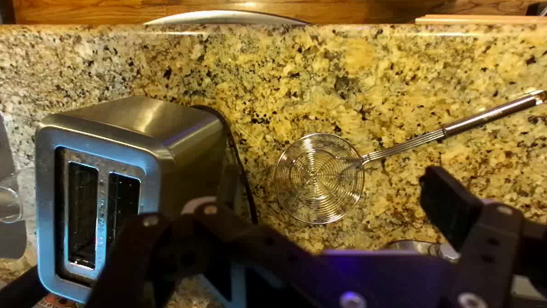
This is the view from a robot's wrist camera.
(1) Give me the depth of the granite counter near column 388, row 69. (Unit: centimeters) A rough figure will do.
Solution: That's 50 centimeters.
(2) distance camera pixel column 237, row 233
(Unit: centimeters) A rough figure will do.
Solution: 10 centimeters.
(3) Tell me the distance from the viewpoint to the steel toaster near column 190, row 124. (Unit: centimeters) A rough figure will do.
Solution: About 49 centimeters from the camera.
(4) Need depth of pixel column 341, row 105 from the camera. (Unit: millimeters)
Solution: Maybe 526 millimeters.
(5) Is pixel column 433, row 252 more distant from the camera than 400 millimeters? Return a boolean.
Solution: true
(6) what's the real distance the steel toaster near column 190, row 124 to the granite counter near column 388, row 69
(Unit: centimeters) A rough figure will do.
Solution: About 30 centimeters, straight-line.
